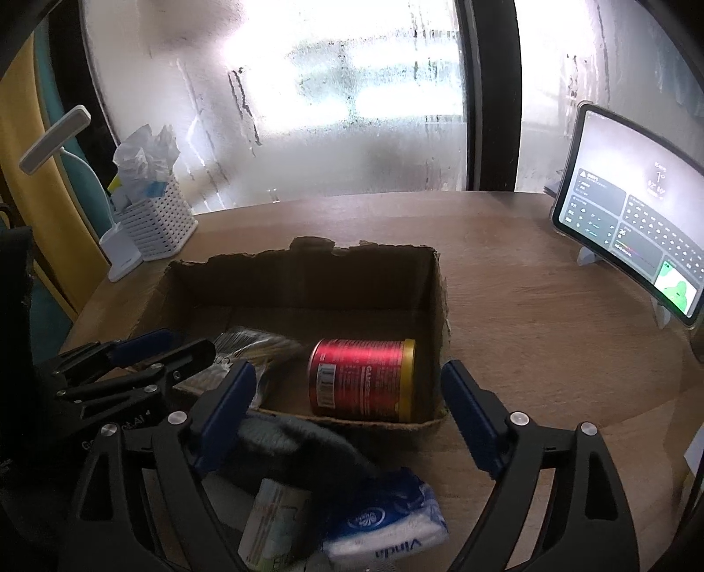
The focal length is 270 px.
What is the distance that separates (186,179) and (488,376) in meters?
0.60

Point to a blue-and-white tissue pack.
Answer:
[387,524]

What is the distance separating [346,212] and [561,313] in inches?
11.48

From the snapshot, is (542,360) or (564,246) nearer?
(542,360)

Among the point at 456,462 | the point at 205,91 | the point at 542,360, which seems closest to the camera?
the point at 456,462

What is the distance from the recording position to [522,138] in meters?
0.30

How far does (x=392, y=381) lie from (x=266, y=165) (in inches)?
17.31

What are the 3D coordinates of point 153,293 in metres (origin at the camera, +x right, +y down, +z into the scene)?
(-0.188, 0.004, 0.212)

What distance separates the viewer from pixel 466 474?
0.442ft

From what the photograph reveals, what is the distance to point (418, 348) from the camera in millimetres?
203

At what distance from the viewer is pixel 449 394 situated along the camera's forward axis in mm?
98

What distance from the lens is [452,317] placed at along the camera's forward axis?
22.2 cm

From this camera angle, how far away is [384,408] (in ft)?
0.44

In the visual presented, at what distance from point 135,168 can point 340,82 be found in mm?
319

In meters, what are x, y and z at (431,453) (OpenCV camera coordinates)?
(0.055, 0.110, 0.151)

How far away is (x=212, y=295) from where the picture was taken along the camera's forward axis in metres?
0.26

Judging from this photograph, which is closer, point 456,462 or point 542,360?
point 456,462

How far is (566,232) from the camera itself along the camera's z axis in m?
0.24
